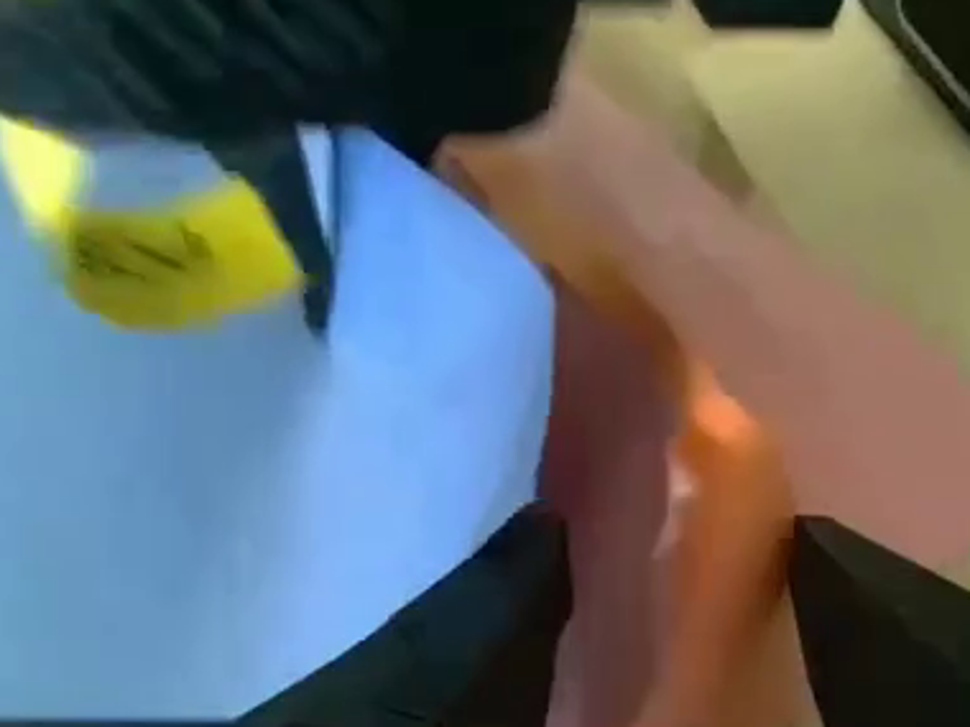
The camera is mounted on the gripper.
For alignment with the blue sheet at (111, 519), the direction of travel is left.
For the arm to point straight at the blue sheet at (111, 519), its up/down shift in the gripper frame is 0.026 m down.
